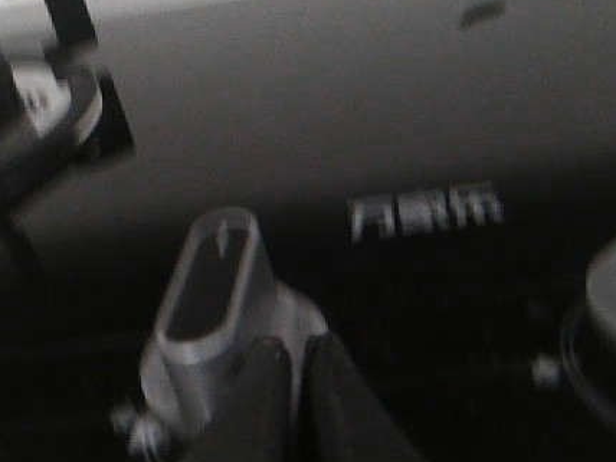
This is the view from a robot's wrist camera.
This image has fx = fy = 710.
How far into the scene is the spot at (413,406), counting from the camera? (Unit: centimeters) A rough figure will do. Approximately 16 cm.
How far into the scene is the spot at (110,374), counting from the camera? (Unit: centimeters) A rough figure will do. Approximately 19 cm.
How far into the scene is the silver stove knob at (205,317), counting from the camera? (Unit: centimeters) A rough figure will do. Approximately 14 cm.
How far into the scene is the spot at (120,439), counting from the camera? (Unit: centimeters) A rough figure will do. Approximately 17 cm.
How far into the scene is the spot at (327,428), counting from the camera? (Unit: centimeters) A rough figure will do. Approximately 8 cm.
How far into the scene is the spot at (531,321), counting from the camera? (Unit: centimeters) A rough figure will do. Approximately 18 cm.
